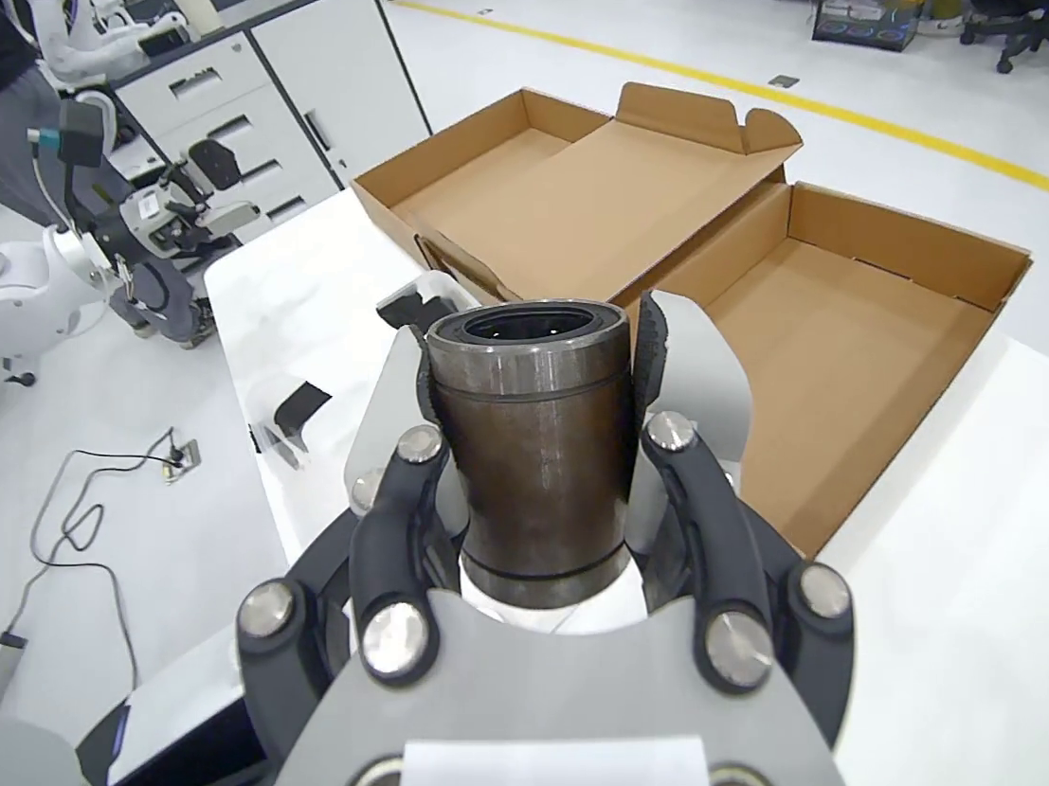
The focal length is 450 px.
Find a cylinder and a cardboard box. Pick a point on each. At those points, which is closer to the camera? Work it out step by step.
Cylinder: at (533, 390), depth ~ 9.5 cm
Cardboard box: at (849, 310), depth ~ 42.3 cm
Depths: 9.5 < 42.3
Closer to the camera: cylinder
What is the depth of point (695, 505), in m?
0.074
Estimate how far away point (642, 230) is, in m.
0.434
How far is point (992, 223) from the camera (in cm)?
139.7
